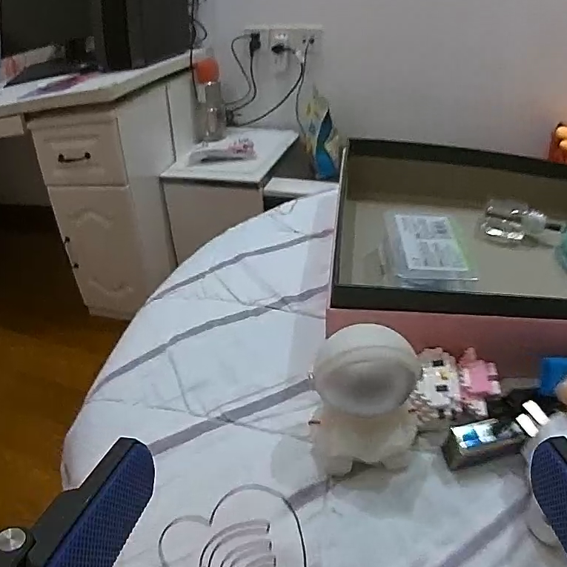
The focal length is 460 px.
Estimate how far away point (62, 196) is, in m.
1.05
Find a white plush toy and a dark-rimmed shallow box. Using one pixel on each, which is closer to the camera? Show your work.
White plush toy: at (367, 371), depth ≈ 19.2 cm
Dark-rimmed shallow box: at (519, 311), depth ≈ 23.1 cm
Compare the depths: 19.2 < 23.1
Answer: white plush toy
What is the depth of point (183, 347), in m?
0.27
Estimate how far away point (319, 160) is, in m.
1.17
